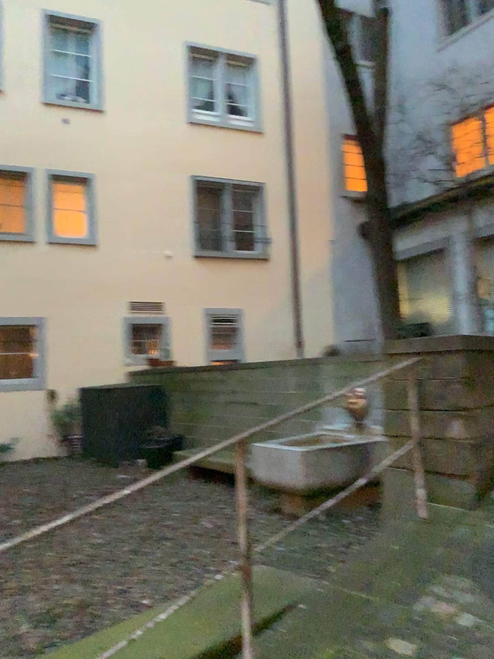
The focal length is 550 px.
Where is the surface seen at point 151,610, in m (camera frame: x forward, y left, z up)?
(2.69, 0.46, -1.42)

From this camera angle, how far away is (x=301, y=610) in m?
2.19

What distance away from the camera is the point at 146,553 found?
404 centimetres

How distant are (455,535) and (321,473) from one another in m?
2.10

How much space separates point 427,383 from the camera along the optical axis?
9.89ft

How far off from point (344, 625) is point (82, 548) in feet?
9.34

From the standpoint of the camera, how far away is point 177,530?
4.53m

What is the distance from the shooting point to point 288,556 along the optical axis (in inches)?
139

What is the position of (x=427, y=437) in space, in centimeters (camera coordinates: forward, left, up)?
(297, -99, -63)

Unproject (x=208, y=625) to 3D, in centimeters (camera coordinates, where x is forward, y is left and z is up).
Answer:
(235, 16, -131)

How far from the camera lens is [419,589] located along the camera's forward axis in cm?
212

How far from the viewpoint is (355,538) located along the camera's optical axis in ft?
12.6

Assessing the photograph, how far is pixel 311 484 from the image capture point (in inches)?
180

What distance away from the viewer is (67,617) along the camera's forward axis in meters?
3.15
